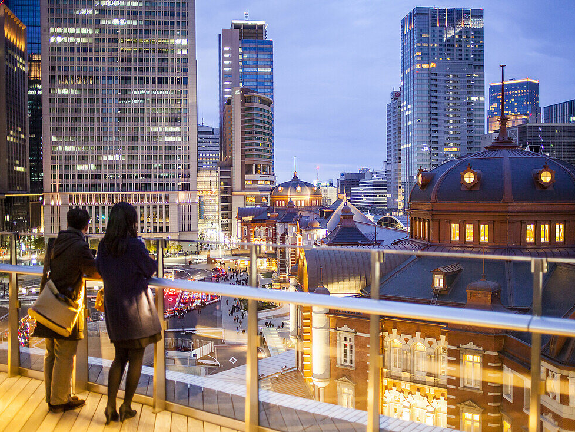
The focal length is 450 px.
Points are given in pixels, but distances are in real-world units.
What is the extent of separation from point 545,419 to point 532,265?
3.63 ft

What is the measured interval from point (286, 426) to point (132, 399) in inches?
69.2

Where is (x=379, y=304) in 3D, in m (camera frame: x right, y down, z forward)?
(0.73, 0.71, 3.58)

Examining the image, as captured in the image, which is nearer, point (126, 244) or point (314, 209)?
point (126, 244)

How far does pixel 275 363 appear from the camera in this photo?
5153 mm

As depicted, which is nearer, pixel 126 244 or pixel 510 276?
pixel 126 244

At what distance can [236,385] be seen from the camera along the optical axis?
4.50 meters

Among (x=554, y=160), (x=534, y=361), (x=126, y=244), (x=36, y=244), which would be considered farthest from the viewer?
(x=554, y=160)

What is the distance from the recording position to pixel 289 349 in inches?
208

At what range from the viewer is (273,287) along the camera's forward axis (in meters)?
5.02

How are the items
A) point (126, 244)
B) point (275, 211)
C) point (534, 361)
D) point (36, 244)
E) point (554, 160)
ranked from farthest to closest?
point (275, 211)
point (554, 160)
point (36, 244)
point (126, 244)
point (534, 361)

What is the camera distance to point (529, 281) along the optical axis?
3230 mm

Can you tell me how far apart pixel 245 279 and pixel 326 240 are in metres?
27.6

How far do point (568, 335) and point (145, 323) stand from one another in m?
3.46

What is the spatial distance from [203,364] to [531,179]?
74.6ft

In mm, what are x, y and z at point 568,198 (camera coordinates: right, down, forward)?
(14385, -869, 23028)

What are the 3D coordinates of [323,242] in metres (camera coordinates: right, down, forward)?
(2.55, 1.86, 31.47)

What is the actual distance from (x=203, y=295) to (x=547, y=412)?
3.66 meters

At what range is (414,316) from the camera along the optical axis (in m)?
3.33

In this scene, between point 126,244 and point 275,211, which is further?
point 275,211

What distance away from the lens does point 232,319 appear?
5.76m

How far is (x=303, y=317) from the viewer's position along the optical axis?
746 centimetres

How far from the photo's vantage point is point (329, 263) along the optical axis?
1890 cm
